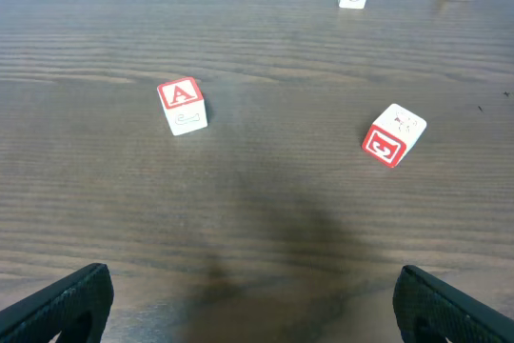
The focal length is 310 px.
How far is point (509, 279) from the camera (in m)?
0.193
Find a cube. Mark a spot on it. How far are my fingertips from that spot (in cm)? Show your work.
Where the fingertips would meet: at (247, 281), depth ~ 9.5 cm
Cube: at (397, 129), depth ~ 22.1 cm
Ahead = object depth - fingertip depth = 22.1 - 9.5 = 12.6 cm
Right of the fingertips ~ 10.6 cm
Down from the fingertips ~ -6.5 cm
Straight-line distance = sqrt(ahead**2 + right**2 + down**2) = sqrt(12.6**2 + 10.6**2 + (-6.5)**2) = 17.7 cm
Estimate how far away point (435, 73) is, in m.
0.302
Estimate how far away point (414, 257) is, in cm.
20.0
